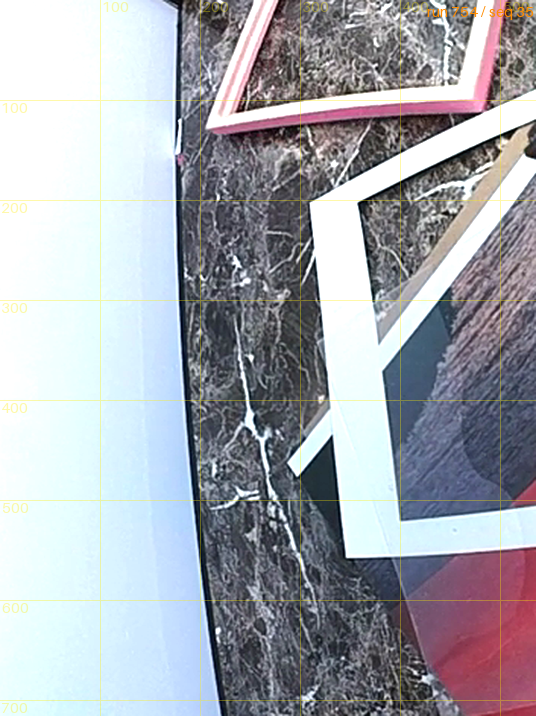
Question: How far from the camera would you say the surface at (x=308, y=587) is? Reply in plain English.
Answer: It's about 39.6 centimeters away.

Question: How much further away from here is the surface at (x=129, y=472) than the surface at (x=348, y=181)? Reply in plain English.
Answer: 6.5 centimeters, approximately.

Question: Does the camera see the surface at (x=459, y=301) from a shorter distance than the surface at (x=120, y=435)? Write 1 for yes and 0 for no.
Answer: 1

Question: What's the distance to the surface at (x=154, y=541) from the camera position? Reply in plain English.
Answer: Roughly 48.9 centimeters.

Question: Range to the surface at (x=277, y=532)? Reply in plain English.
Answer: The camera is 43.0 centimeters from the surface at (x=277, y=532).

